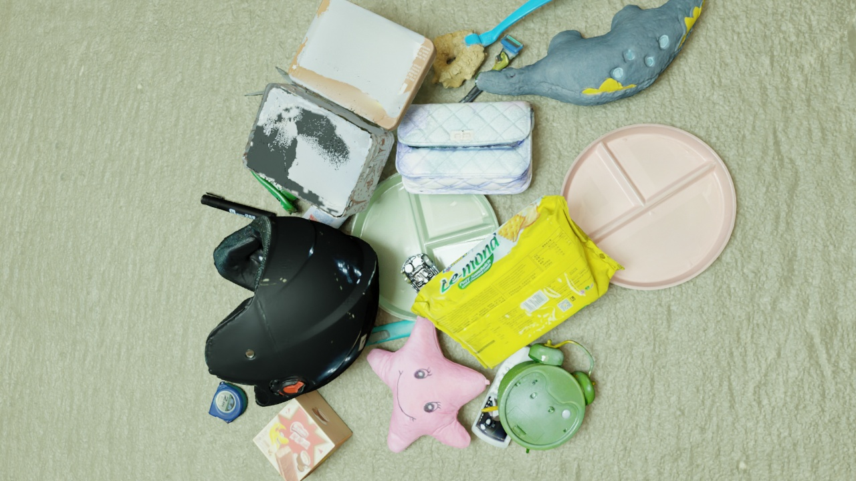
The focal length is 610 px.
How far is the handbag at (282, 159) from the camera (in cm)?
94.6
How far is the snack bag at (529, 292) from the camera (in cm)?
81.0
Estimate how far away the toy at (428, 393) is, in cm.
87.5
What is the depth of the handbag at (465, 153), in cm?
87.1
